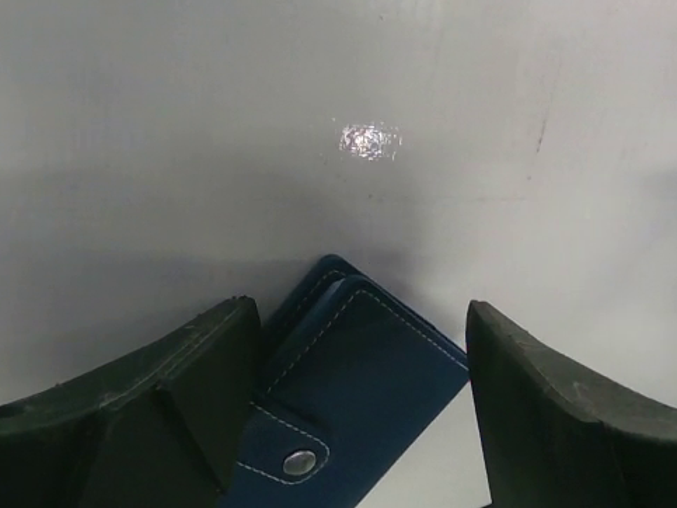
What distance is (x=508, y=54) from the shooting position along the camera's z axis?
0.154 metres

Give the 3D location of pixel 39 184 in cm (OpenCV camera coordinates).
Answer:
(-6.3, -1.5, 11.7)

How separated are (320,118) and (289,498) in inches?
4.50

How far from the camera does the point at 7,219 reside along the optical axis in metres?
0.118

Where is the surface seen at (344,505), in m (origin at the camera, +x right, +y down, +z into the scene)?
(0.002, 0.085, 0.184)

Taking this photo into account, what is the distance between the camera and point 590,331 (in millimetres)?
243

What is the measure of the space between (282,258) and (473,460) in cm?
15.5

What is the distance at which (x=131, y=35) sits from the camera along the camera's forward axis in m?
0.112

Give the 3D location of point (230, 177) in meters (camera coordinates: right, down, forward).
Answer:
(-0.026, -0.019, 0.134)

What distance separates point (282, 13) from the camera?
12.2 cm

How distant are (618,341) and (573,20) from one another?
0.543 feet

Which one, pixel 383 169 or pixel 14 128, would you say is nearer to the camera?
pixel 14 128

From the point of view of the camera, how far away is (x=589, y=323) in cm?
23.9

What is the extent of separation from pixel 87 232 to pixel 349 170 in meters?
0.066

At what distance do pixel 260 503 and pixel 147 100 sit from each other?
11.8cm

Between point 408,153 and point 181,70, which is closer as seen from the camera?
point 181,70

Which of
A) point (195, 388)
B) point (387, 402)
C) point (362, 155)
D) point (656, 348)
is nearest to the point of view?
point (195, 388)

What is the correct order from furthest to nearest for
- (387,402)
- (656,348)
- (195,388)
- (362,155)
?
1. (656,348)
2. (387,402)
3. (362,155)
4. (195,388)

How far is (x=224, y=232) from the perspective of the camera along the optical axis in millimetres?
140

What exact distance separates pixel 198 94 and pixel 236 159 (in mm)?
18

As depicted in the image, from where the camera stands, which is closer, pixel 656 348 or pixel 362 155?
pixel 362 155

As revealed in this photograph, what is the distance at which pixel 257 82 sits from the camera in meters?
0.127

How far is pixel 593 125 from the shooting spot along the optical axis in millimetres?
183
